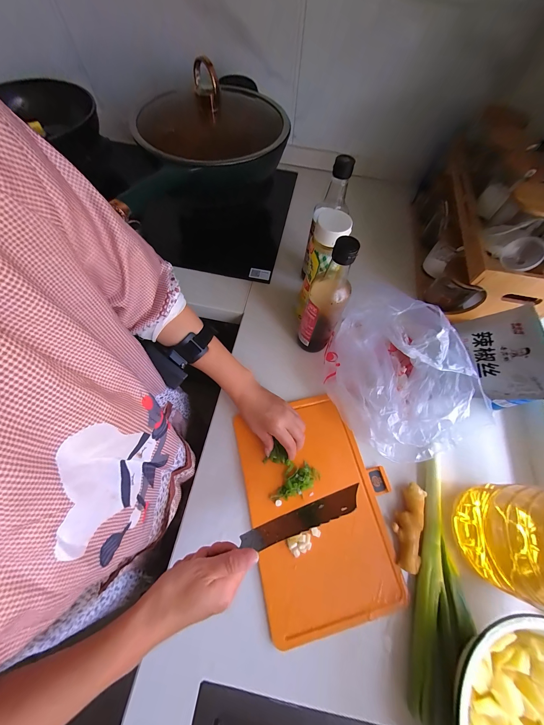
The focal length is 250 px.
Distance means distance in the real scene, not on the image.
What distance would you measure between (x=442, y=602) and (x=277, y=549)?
24.4 cm

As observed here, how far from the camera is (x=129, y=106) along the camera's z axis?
28.94 inches

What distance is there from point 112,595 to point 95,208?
50.0 centimetres

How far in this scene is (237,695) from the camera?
325 mm

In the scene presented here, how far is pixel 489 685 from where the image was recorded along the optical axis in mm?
316

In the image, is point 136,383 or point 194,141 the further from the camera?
point 194,141

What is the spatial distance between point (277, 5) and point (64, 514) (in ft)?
2.874

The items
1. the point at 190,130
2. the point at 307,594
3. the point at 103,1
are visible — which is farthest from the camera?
the point at 103,1

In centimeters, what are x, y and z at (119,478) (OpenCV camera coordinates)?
(-13.8, 10.5, 22.8)

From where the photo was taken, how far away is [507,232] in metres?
0.452

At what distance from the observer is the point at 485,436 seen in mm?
636

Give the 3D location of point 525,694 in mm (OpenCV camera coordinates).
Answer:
(314, 411, 312)

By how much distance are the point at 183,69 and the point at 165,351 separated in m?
0.755

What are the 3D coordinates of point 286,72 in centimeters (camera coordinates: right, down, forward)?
(3.4, -67.5, 58.5)

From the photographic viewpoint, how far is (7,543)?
0.143 meters

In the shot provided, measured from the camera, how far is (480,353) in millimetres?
442

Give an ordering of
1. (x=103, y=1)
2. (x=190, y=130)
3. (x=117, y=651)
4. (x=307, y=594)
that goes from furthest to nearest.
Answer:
(x=103, y=1) > (x=190, y=130) > (x=307, y=594) > (x=117, y=651)

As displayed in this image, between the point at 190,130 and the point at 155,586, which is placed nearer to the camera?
the point at 155,586

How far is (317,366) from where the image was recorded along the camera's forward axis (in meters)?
0.507

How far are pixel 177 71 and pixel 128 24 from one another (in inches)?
5.53

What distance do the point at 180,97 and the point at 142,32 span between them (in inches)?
13.33

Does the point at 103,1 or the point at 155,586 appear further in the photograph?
the point at 103,1

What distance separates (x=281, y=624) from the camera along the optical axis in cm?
35.2
